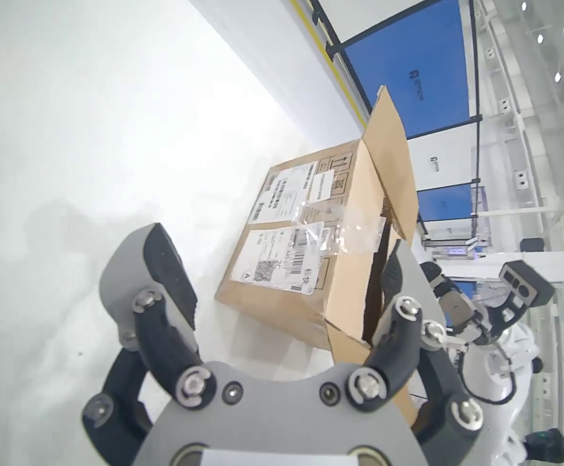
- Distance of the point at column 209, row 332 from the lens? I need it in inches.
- It's about 11.4 in away.
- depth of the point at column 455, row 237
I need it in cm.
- I'd estimate 561.4 cm.
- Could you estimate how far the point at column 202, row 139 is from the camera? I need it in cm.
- I'd estimate 29.7 cm.
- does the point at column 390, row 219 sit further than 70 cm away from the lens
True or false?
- false
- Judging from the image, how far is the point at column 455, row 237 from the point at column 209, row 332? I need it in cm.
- It's about 691.6 cm.
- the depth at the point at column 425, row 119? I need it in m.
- The camera is 2.606 m from the point at column 425, row 119.
